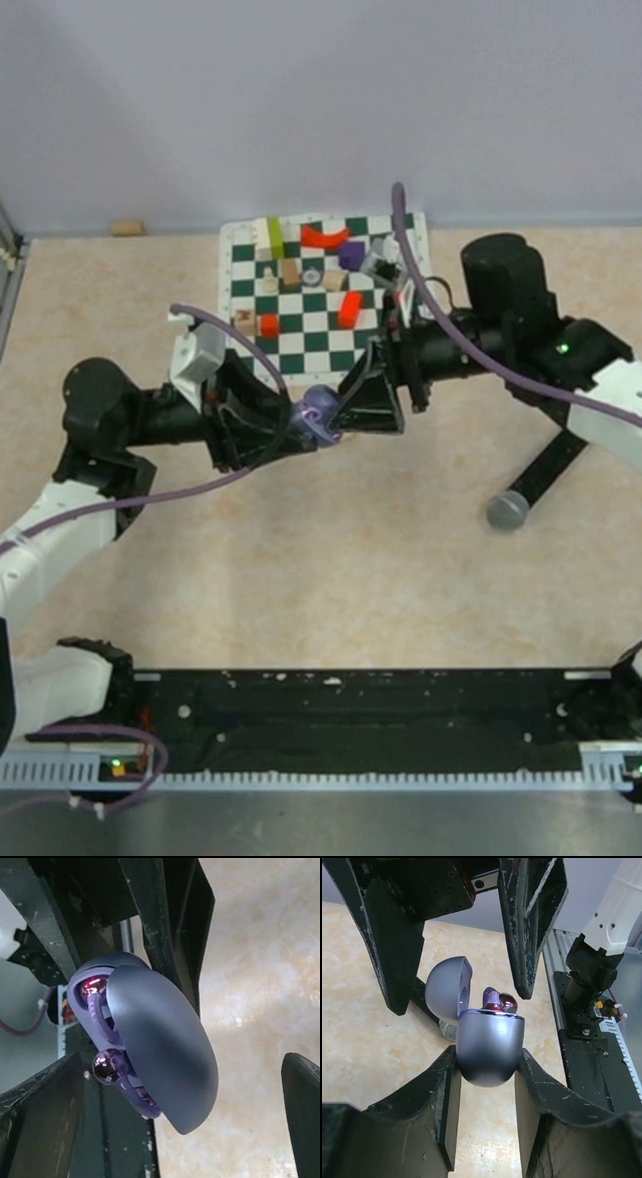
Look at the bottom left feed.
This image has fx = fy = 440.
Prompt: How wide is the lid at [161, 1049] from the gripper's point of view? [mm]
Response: My estimate is 24 mm.

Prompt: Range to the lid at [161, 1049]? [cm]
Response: Depth: 12.9 cm.

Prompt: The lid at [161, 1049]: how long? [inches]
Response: Looks like 2.2 in.

